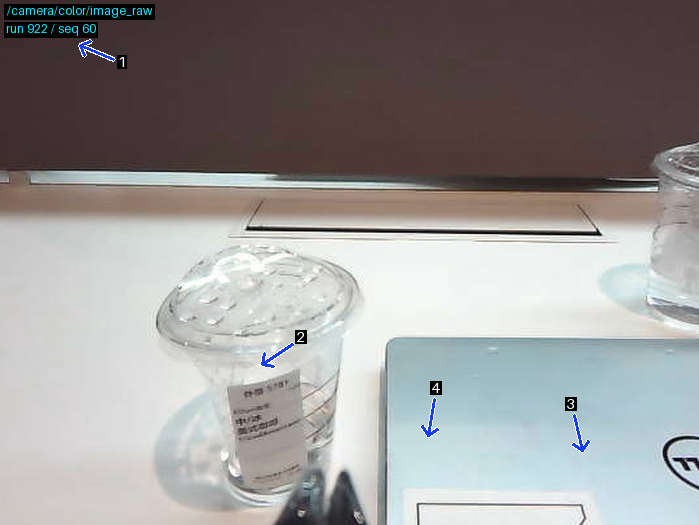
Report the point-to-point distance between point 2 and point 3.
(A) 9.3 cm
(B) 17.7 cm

B

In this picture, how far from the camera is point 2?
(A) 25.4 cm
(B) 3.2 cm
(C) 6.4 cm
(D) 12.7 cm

A

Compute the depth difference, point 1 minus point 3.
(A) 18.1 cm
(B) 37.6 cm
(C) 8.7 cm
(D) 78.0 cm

B

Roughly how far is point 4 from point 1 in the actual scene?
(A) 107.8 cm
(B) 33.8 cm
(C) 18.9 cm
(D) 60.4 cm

D

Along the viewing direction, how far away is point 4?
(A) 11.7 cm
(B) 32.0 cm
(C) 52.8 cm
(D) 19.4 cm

B

